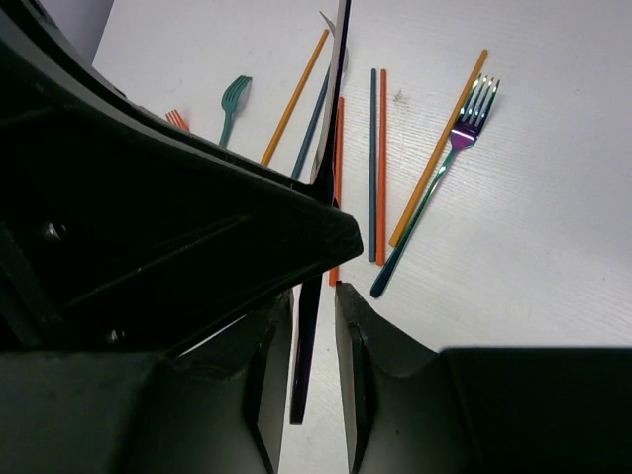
The surface at (378, 294) appears at a camera distance of 0.355 m.
Looking at the teal fork at pixel (234, 97) and the iridescent fork at pixel (464, 135), the one further back is the teal fork.
The surface at (238, 362) is at a depth of 0.074 m.
The iridescent fork at pixel (464, 135) and the teal fork at pixel (234, 97) are 0.249 m apart.
Between the surface at (365, 127) and the surface at (607, 228), the nearer to the camera turns out to be the surface at (607, 228).
Of the surface at (477, 73) and the surface at (229, 224), the more remote from the camera is the surface at (477, 73).
